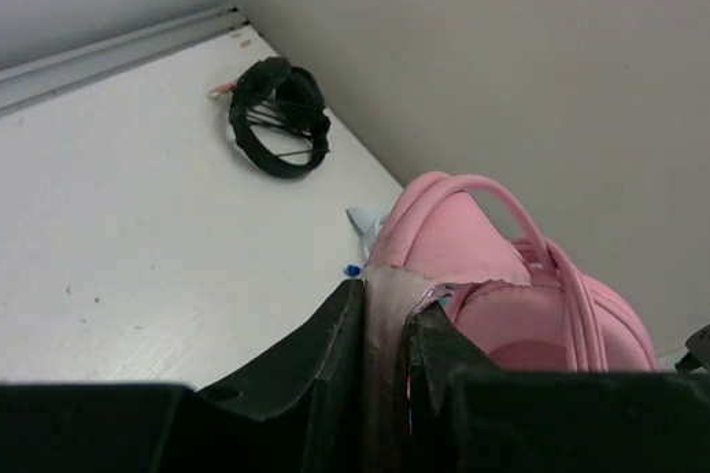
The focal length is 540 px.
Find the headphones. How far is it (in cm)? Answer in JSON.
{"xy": [278, 96], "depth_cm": 82.0}
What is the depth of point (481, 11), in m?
0.839
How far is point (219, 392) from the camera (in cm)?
7.4
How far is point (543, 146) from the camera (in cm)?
92.3
